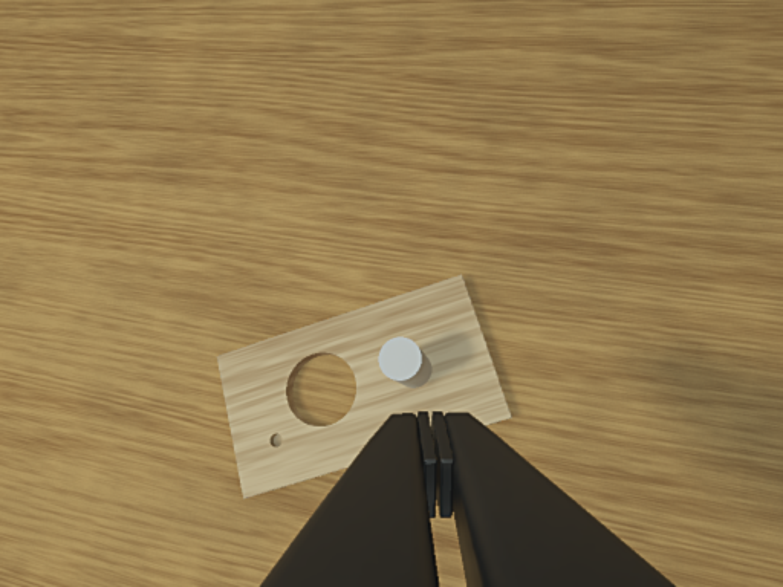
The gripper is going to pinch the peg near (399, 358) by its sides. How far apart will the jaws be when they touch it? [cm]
2.0 cm
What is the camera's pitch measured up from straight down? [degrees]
18°
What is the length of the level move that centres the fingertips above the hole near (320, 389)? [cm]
7.9 cm
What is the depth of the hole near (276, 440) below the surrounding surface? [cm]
0.5 cm
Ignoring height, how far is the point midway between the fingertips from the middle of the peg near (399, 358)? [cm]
4.1 cm
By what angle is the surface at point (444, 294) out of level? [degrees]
0°
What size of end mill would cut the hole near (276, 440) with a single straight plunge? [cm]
0.7 cm
